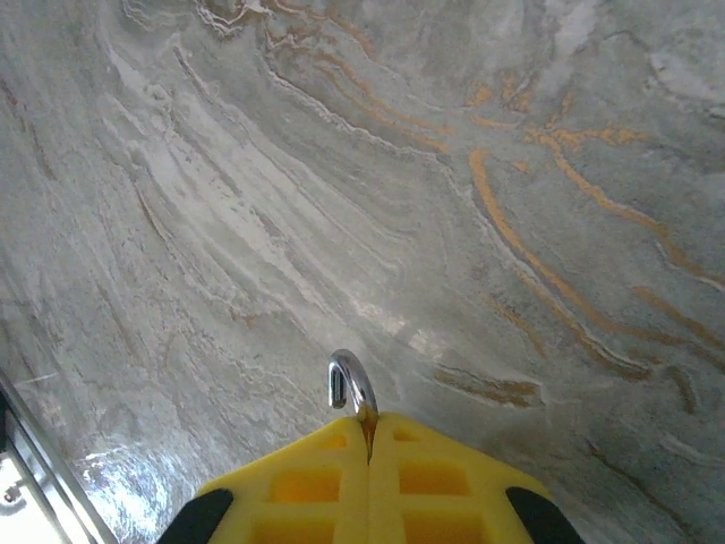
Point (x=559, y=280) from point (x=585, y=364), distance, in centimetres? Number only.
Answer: 1.7
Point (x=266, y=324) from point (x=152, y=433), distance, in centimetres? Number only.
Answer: 9.8
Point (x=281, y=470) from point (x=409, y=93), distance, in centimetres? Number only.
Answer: 8.0
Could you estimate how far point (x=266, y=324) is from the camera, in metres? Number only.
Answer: 0.136
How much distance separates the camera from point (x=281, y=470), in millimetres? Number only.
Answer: 71
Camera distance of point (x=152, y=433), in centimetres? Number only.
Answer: 19.0
